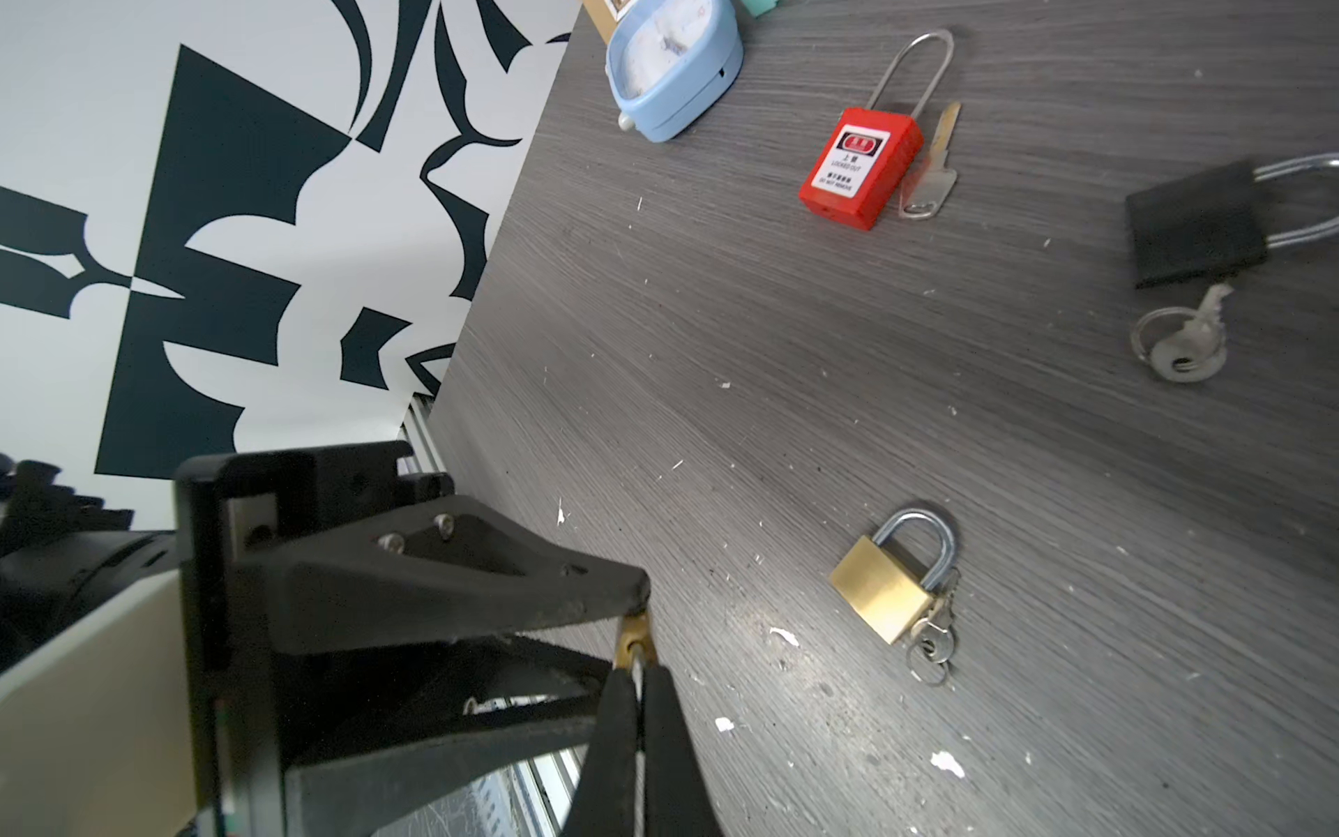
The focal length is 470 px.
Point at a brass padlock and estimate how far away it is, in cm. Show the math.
Position in the image: (881, 588)
Opposite edges: (856, 611), (946, 521)
Apparent size = √((946 − 856)² + (611 − 521)²) = 127 px
Physical size ≈ 5.2 cm
Depth = focal length × physical size / apparent size = 470 × 5.2 / 127 = 19.2 cm
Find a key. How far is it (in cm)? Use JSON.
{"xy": [927, 184], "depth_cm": 22.3}
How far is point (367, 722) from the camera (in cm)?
11.1
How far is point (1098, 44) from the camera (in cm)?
18.8
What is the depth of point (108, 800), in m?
0.086
